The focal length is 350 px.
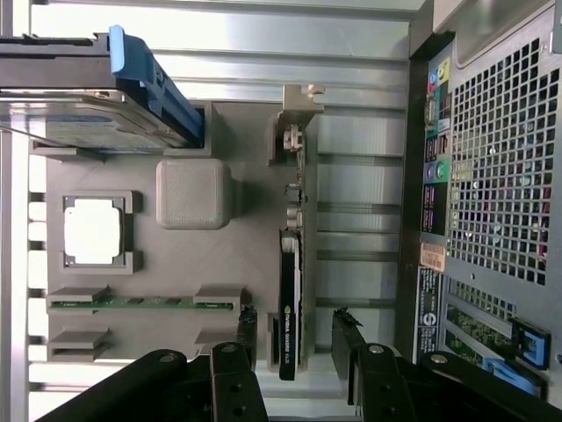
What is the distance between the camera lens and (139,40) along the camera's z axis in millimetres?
124

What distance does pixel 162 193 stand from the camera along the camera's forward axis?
139 millimetres

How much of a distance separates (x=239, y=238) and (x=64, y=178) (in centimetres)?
14.8

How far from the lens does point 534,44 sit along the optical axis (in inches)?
6.16

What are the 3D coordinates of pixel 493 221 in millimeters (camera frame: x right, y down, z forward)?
(114, 3, 183)

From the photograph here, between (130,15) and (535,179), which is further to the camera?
(130,15)

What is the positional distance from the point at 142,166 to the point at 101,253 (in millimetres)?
74

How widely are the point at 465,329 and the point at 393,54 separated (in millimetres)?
216

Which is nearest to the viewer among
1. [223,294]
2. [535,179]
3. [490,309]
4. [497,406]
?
[497,406]

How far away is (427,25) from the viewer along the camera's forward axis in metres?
0.238

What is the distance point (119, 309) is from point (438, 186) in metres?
0.248

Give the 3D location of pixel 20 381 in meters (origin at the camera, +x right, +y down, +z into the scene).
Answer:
(-0.218, 0.140, 0.287)

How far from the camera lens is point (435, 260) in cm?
24.5

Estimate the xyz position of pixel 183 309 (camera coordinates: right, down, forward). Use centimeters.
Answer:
(-7.2, 7.0, 25.5)

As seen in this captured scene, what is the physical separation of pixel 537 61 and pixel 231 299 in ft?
0.750

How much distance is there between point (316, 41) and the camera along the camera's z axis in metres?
0.281

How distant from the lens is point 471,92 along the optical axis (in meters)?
0.207

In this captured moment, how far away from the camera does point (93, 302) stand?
25.7cm

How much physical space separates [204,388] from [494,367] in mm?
144

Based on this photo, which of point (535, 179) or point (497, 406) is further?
point (535, 179)

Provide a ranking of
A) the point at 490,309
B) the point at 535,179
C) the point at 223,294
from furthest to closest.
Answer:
1. the point at 223,294
2. the point at 490,309
3. the point at 535,179

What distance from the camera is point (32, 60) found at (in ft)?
0.415
